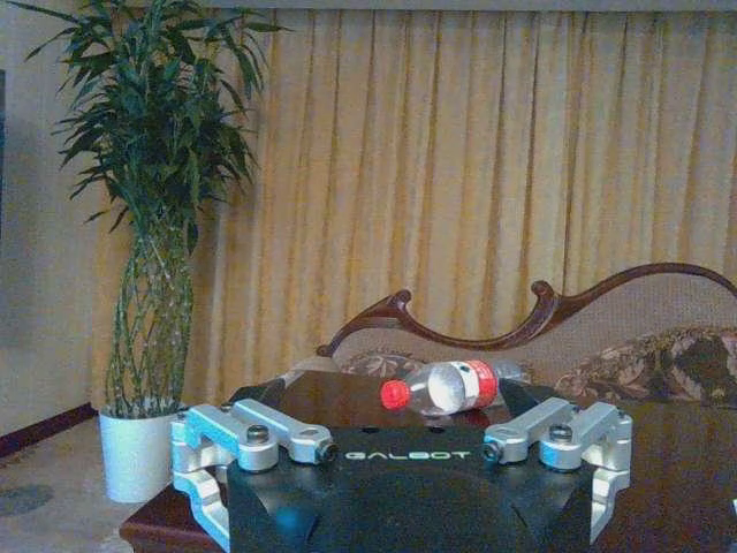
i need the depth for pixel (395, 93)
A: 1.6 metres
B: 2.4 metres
B
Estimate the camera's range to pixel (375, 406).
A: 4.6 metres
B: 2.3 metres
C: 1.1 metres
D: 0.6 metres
D
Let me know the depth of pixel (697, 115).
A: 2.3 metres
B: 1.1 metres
A
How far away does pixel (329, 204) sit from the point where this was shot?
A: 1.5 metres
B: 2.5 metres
B
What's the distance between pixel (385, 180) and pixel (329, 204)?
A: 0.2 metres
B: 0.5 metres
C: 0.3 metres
C
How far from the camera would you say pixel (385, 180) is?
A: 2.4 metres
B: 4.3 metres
A
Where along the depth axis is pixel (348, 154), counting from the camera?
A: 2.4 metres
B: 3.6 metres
A
